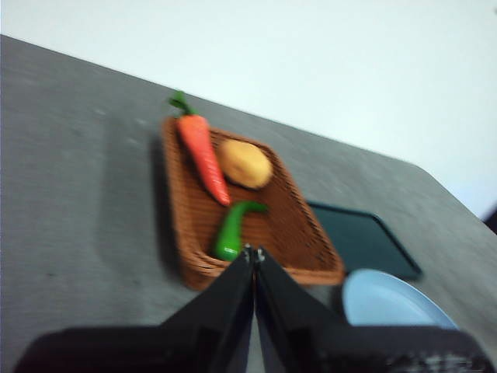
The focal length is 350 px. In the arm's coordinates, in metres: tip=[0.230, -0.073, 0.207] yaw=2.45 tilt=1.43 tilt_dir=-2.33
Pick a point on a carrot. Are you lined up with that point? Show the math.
Carrot: pixel (203, 158)
Where the gripper would land if it went straight down: below the image
Offset right in the image ≈ -0.013 m
Offset up in the image ≈ 0.329 m
Image right, in the arm's axes = (cos(yaw), sin(yaw)) = (cos(2.45), sin(2.45)) = (-0.770, 0.638)
Image up, in the arm's axes = (-sin(yaw), cos(yaw)) = (-0.638, -0.770)
Move = offset right · image right + offset up · image up = -0.013 · (-0.770, 0.638) + 0.329 · (-0.638, -0.770) = (-0.200, -0.262) m
Target = tip + move = (0.230, -0.073) + (-0.200, -0.262) = (0.030, -0.335) m
Length of the move = √((-0.200)² + (-0.262)²) = 0.330 m
Lined up (within 0.02 m)? 0.330 ≥ 0.02, so no
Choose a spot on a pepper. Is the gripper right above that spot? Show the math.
Pepper: pixel (231, 230)
Where the gripper would land if it went straight down: below the image
Offset right in the image ≈ 0.041 m
Offset up in the image ≈ 0.218 m
Image right, in the arm's axes = (cos(yaw), sin(yaw)) = (cos(2.45), sin(2.45)) = (-0.770, 0.638)
Image up, in the arm's axes = (-sin(yaw), cos(yaw)) = (-0.638, -0.770)
Move = offset right · image right + offset up · image up = 0.041 · (-0.770, 0.638) + 0.218 · (-0.638, -0.770) = (-0.171, -0.142) m
Target = tip + move = (0.230, -0.073) + (-0.171, -0.142) = (0.059, -0.215) m
Length of the move = √((-0.171)² + (-0.142)²) = 0.222 m
Lined up (within 0.02 m)? 0.222 ≥ 0.02, so no
